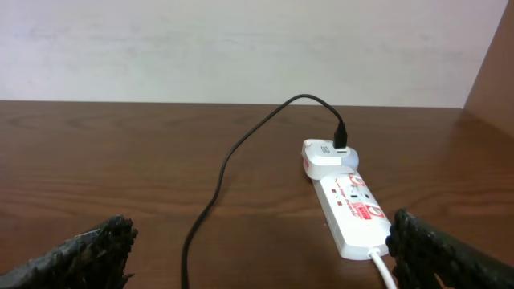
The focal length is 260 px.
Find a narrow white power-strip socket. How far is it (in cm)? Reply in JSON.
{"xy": [359, 224], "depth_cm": 27.9}
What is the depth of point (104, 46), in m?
0.530
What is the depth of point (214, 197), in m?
0.338
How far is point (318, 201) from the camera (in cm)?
33.9
